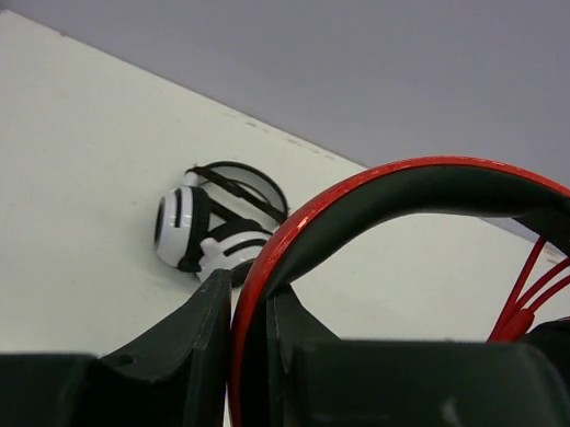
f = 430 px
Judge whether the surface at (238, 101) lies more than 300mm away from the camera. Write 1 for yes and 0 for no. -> 1
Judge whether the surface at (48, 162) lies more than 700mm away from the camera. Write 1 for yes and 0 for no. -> 0
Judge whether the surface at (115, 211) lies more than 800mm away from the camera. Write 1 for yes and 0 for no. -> 0
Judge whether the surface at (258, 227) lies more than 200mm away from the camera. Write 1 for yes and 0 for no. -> 1
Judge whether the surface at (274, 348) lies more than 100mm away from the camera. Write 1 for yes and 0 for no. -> 0
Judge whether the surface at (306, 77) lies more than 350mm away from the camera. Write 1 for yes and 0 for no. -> 1
